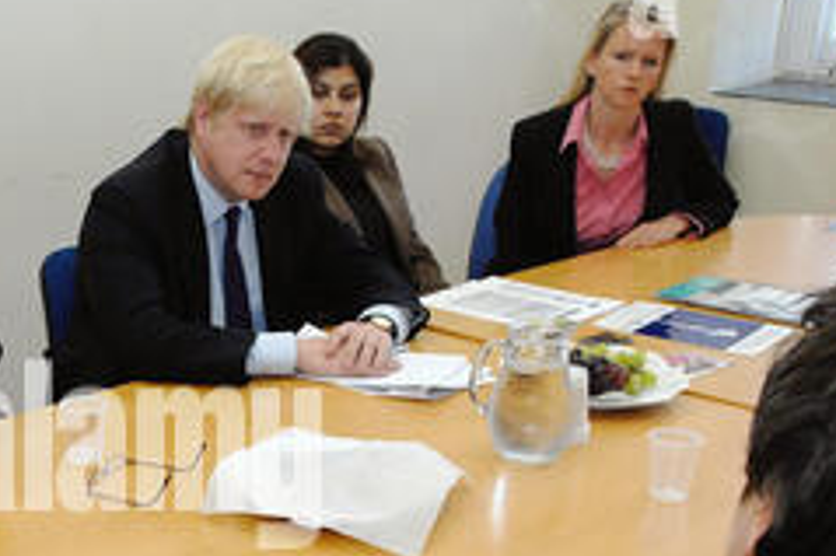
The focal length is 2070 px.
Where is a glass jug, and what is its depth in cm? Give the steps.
Location: (529, 393)
Edges: (526, 323), (529, 463)
Size in the image = √((529 − 526)² + (463 − 323)²) = 140 px
Real size ≈ 17.2 cm
Distance from the camera = focal length × real size ÷ size in the image = 2070 × 17.2 ÷ 140 = 254.3 cm
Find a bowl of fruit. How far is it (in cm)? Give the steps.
Location: (627, 375)
Edges: (571, 361), (683, 389)
Size in the image = √((683 − 571)² + (389 − 361)²) = 115 px
Real size ≈ 15.5 cm
Distance from the camera = focal length × real size ÷ size in the image = 2070 × 15.5 ÷ 115 = 279.0 cm
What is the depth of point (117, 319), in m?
3.002
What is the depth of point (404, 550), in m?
2.326
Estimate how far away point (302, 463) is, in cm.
246.1
